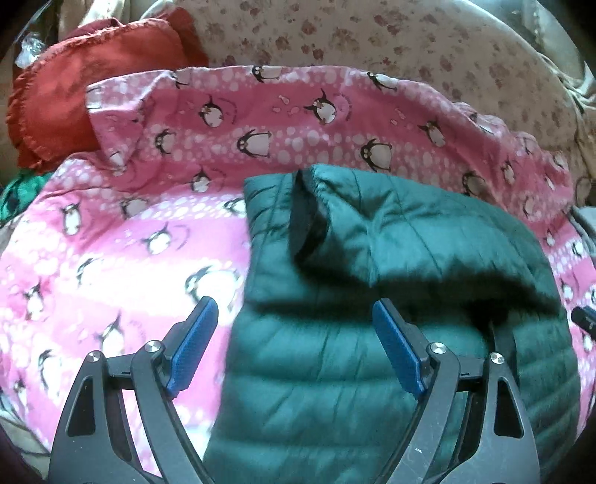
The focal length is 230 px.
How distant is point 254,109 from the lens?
31.3 centimetres

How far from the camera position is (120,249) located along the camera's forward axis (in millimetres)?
236

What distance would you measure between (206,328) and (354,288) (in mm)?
102

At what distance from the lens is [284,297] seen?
15.7 centimetres

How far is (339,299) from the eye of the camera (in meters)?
0.155

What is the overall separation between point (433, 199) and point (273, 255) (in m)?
0.173

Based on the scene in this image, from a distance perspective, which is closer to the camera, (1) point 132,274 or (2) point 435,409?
(2) point 435,409

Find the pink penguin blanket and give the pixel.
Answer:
(149, 231)

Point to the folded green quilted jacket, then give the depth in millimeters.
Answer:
(391, 261), 152 millimeters

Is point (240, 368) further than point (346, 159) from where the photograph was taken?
No

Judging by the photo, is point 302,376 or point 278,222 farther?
point 278,222

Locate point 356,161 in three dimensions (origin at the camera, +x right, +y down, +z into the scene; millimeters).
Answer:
(95, -128, 332)

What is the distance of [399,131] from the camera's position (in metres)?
0.304

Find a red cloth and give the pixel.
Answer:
(62, 93)

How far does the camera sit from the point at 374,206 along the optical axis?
0.192m

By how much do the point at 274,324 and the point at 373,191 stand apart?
14.4cm

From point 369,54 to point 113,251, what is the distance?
0.497 meters

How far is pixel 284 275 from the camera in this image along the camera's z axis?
16.5cm

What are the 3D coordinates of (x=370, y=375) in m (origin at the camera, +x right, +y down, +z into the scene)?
(0.050, 0.086, 0.128)

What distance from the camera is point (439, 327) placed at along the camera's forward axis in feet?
0.488
